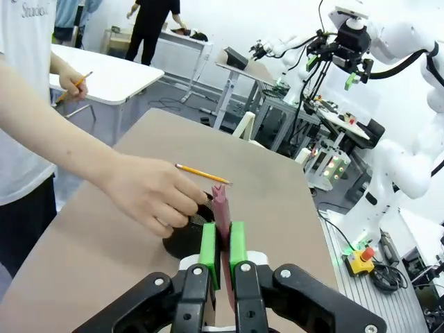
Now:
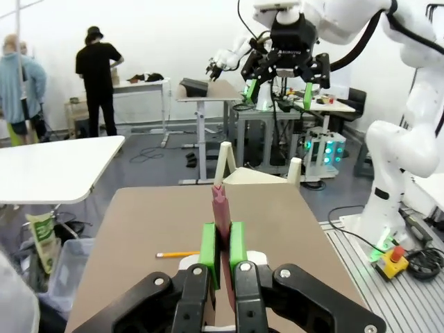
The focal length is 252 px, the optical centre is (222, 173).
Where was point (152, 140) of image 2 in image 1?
[174, 93]
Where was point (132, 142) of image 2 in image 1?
[155, 87]
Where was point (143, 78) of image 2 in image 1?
[188, 34]
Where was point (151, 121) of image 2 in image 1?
[179, 76]
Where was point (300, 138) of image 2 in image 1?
[310, 143]
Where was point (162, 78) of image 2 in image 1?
[206, 40]
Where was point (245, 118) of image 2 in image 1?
[270, 104]
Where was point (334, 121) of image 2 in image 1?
[346, 142]
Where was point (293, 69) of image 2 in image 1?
[345, 60]
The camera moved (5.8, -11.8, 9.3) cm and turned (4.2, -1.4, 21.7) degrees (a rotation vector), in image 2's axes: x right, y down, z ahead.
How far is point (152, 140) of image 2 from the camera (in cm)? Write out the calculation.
Same point in image 1: (174, 93)
Lens distortion: small
With the camera's turn undone = (174, 93) rotated by (-4.2, 1.4, -21.7) degrees = (159, 134)
Parallax in x = 159 - 152 = 7 px, too small to triangulate
Depth ≈ 355.2 cm
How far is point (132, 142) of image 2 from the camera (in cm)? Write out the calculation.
Same point in image 1: (155, 87)
Lens distortion: too large to triangulate
Depth ≈ 350.8 cm
